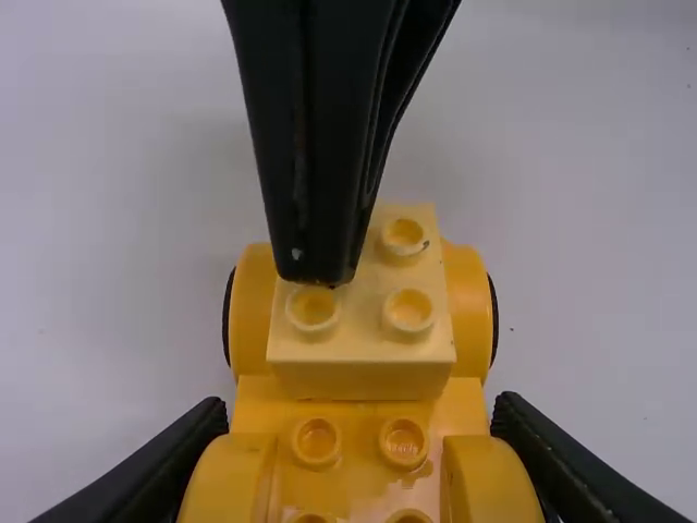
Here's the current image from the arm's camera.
Check: the surface at [273, 198] nearer than 1.7 inches to camera?
(1) No
(2) Yes
1
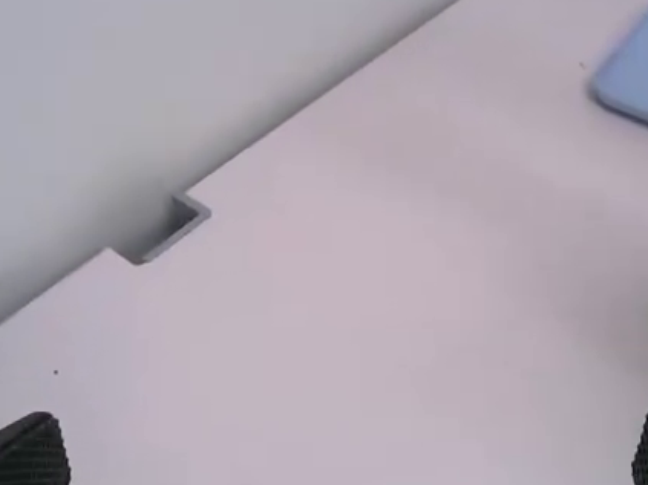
Check: the surface at [232, 234] nearer than 26 inches to camera?
(1) Yes
(2) No
1
